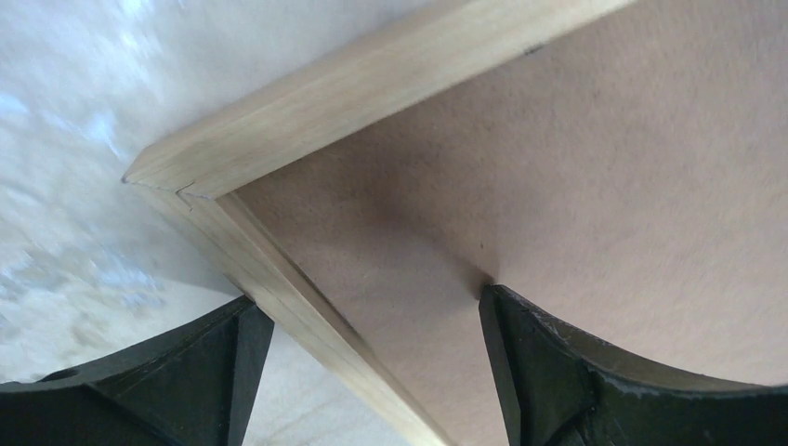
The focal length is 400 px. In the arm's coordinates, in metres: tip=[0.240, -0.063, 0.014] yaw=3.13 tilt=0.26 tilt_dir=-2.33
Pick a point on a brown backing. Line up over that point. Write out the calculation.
Brown backing: at (578, 180)
Spot straight below the gripper: (378, 293)
Error right in the image ~ 0.066 m
Error up in the image ~ 0.044 m
Image right, in the arm's axes = (cos(yaw), sin(yaw)) = (cos(3.13), sin(3.13)) = (-1.000, 0.012)
Image up, in the arm's axes = (-sin(yaw), cos(yaw)) = (-0.012, -1.000)
Move = error right * image right + error up * image up = 0.066 * (-1.000, 0.012) + 0.044 * (-0.012, -1.000) = (-0.067, -0.043) m
Goal = tip + move = (0.240, -0.063) + (-0.067, -0.043) = (0.173, -0.106) m
Distance to move = sqrt((-0.067)**2 + (-0.043)**2) = 0.080 m
Lined up before moving (within 0.02 m)? 0.080 >= 0.02, so no
